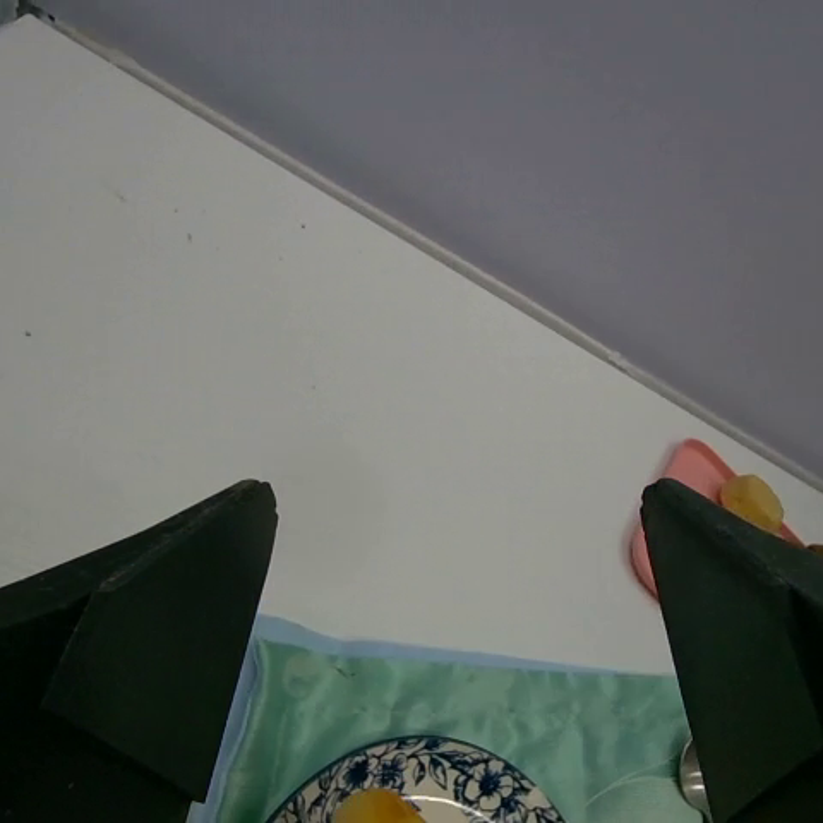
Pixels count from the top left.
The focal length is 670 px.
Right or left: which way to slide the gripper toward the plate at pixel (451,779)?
Left

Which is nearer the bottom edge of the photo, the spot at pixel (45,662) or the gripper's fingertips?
The spot at pixel (45,662)

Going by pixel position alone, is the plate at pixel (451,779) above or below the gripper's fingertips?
Below

